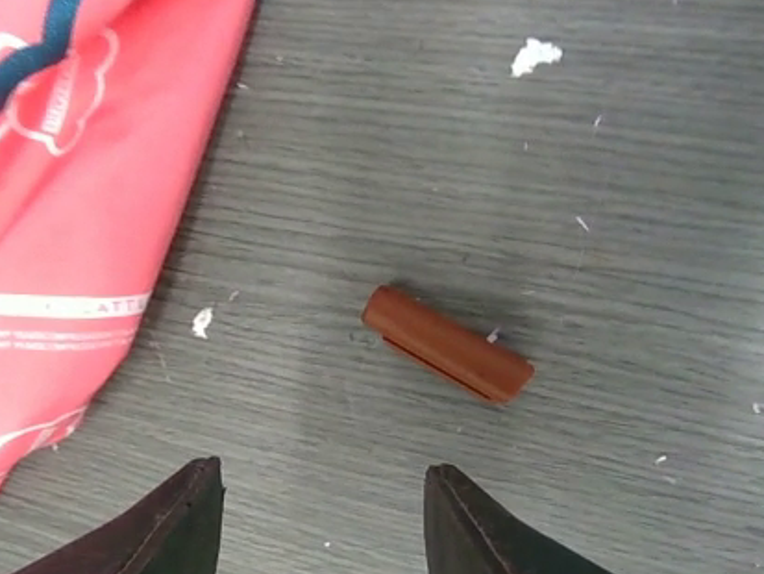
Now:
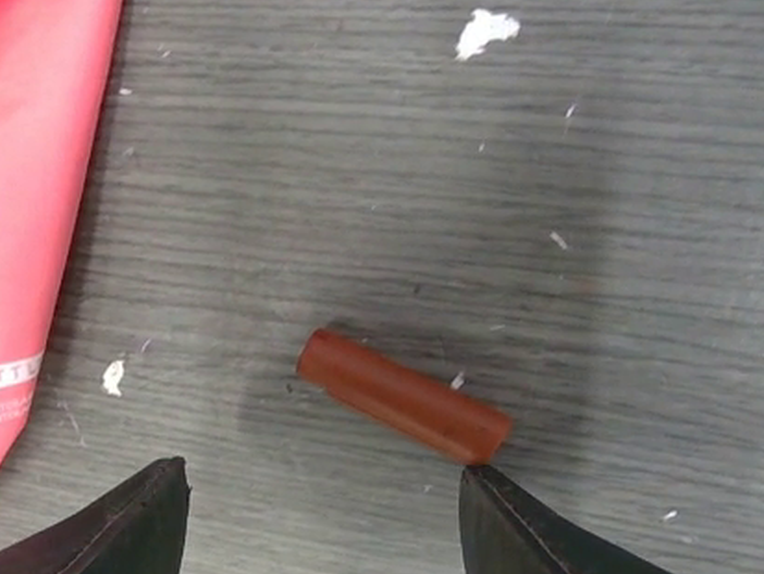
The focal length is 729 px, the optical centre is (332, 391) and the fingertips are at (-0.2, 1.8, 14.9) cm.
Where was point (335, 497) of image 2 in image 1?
[380, 434]
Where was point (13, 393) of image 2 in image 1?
[124, 323]
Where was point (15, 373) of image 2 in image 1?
[129, 305]
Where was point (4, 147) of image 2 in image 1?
[145, 121]
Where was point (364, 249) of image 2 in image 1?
[425, 223]
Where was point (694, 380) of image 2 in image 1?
[685, 343]
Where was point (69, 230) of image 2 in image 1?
[185, 193]
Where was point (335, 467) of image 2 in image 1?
[383, 407]
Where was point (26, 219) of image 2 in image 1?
[155, 180]
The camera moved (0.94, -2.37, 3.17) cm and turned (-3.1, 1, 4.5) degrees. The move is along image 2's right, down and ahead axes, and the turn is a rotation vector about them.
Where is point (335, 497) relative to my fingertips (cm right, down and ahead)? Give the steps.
In image 1: (380, 434)
Lens distortion: small
Corrected for the turn = (380, 434) rotated by (3.1, -1, -4.5) degrees = (369, 391)
Shift in y = 391 − 497 = -106 px
Pixels from centre = 391 − 391 = 0 px
Depth = (focal length × move down − pixels from centre × move ahead) / shift = (729 × (-2.37) − 0 × 3.17) / (-106) = (-1727.73 − 0) / (-106) = -1727.73 / (-106) = 16.3 cm
Right of the camera = (x − centre x) × depth / focal length = (335 − 332) × 16.3 / 729 = 0.1 cm
Down from the camera = (y − centre y) × depth / focal length = (497 − 391) × 16.3 / 729 = 2.4 cm
Offset = (right, down, depth) − fingertips = (0.1, 2.4, 16.3) − (-0.2, 1.8, 14.9) = (0.3, 0.6, 1.4) cm
If I closed now, would that point be between the fingertips? maybe
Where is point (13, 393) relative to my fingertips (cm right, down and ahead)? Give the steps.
In image 1: (124, 323)
Lens distortion: small
Corrected for the turn = (124, 323) rotated by (3.1, -1, -4.5) degrees = (103, 300)
Shift in y = 300 − 393 = -93 px
Pixels from centre = 300 − 391 = -91 px
Depth = (focal length × move down − pixels from centre × move ahead) / shift = (729 × (-2.37) − (-91) × 3.17) / (-93) = (-1727.73 − (-288.47)) / (-93) = -1439.26 / (-93) = 15.5 cm
Right of the camera = (x − centre x) × depth / focal length = (13 − 332) × 15.5 / 729 = -6.8 cm
Down from the camera = (y − centre y) × depth / focal length = (393 − 391) × 15.5 / 729 = 0.0 cm
Offset = (right, down, depth) − fingertips = (-6.8, 0.0, 15.5) − (-0.2, 1.8, 14.9) = (-6.6, -1.8, 0.6) cm
If I closed now, would that point be between the fingertips? no
